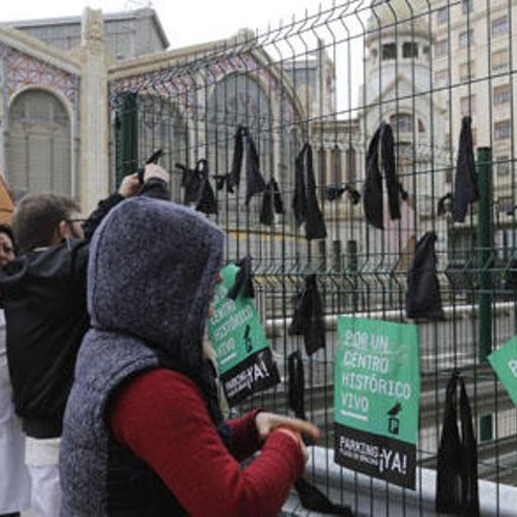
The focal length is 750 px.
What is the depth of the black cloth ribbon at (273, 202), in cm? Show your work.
Opposite edges: (271, 178), (270, 226)
Actual size: about 29.0 cm
Size in pixels = sqrt((271 - 270)^2 + (226 - 178)^2) = 48 px
Depth = focal length * actual size / size in pixels = 750 * 29.0 / 48 = 453.1 cm
